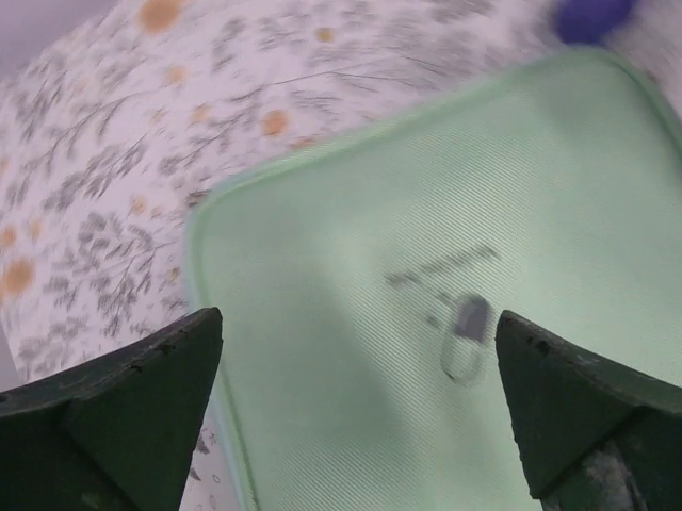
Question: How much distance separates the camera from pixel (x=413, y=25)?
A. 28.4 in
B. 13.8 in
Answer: B

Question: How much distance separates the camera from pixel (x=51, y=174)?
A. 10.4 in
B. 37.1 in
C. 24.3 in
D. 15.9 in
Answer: D

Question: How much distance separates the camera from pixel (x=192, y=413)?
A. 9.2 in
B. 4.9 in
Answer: B

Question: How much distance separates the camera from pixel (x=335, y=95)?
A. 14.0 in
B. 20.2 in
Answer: A

